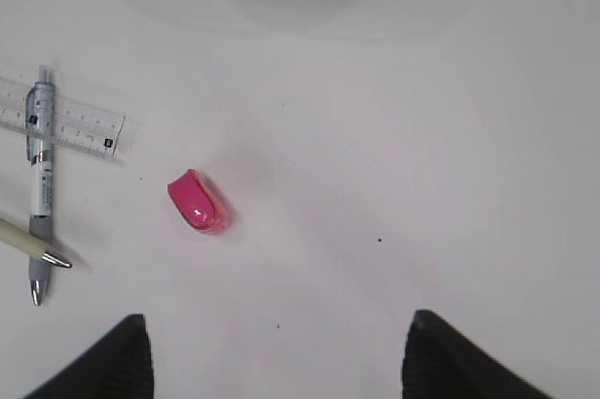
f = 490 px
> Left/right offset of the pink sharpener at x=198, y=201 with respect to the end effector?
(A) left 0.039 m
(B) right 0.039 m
(A)
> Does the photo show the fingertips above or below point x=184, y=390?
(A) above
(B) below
(A)
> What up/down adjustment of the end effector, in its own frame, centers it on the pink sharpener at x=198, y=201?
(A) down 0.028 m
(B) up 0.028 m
(A)
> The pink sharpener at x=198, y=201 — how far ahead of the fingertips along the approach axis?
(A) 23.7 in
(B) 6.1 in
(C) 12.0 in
(B)
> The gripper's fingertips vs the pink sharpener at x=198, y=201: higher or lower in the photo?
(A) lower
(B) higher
(A)
